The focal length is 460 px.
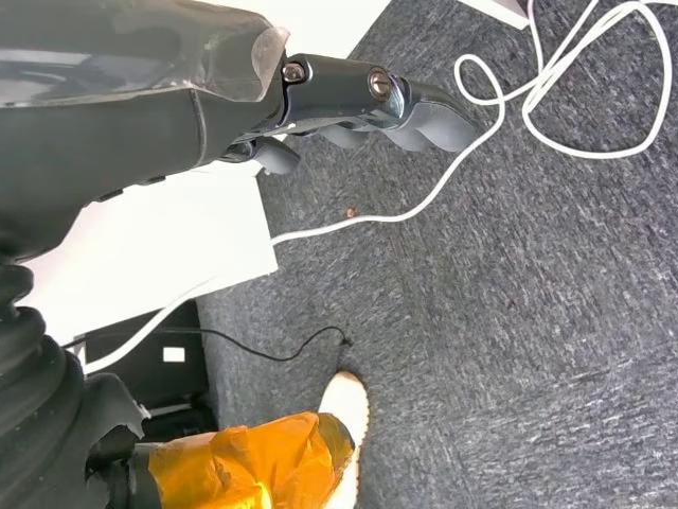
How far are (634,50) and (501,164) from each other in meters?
0.203

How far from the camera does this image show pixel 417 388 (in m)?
0.756

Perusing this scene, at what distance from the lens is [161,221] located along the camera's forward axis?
99.1 centimetres

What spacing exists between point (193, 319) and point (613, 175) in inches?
46.11

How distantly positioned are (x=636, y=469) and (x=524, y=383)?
0.154 m

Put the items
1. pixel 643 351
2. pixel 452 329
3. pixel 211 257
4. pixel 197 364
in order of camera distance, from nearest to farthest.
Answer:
1. pixel 643 351
2. pixel 452 329
3. pixel 211 257
4. pixel 197 364

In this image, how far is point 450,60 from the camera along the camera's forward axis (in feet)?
2.408

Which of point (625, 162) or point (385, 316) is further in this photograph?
point (385, 316)

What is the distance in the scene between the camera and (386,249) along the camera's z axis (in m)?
0.818

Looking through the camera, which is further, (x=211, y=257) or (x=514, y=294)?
(x=211, y=257)

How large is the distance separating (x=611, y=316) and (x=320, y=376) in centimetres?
57.9

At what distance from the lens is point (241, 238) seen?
109.5cm

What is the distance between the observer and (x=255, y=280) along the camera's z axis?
113.5 cm

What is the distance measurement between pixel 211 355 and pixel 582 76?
114.4cm

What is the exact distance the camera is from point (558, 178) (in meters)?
0.592

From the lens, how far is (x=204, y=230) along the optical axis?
41.12 inches

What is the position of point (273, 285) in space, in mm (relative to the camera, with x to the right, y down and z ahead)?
(-153, 74, 1078)

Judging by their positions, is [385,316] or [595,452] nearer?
[595,452]

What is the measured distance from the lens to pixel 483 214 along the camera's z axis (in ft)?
2.211

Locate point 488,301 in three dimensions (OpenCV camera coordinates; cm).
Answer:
(21.9, 6.9, 66.1)

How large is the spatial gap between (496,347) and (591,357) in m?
0.130

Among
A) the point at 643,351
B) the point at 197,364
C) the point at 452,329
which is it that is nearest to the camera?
the point at 643,351

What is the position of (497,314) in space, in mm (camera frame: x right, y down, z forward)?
(228, 86, 651)
